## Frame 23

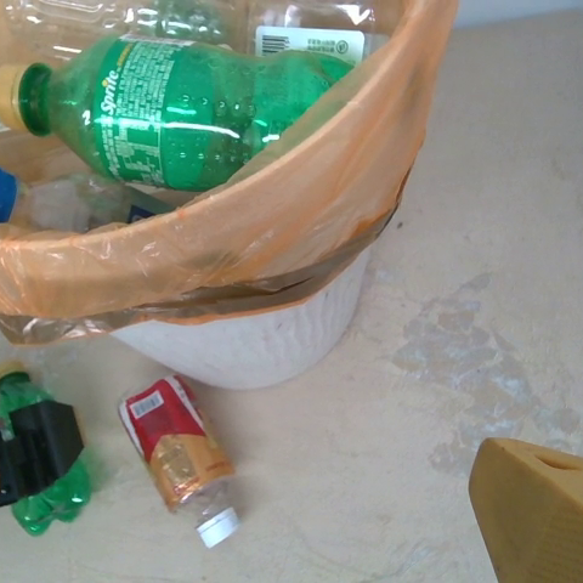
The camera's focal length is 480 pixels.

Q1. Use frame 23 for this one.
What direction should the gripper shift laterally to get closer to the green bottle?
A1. left

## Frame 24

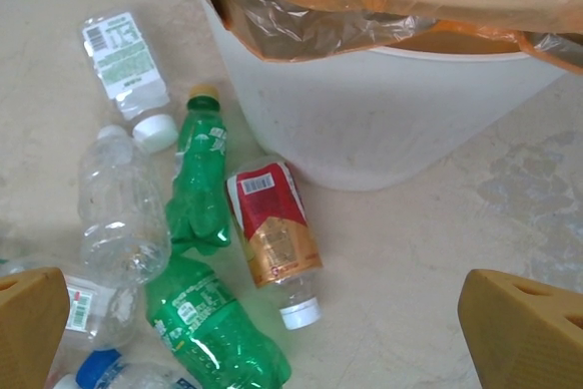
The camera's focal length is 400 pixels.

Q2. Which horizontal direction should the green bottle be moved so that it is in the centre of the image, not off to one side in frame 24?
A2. right

